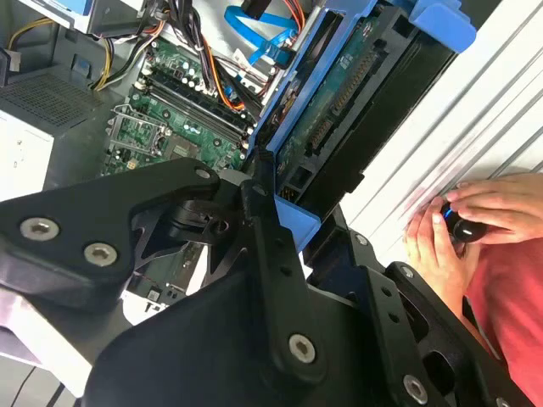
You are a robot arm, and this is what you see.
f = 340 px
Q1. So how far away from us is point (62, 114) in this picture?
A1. 13.7 in

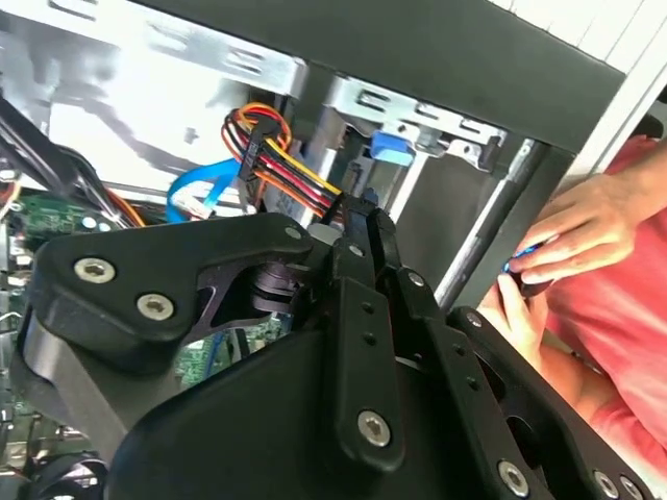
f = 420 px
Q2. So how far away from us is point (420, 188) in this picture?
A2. 10.8 in

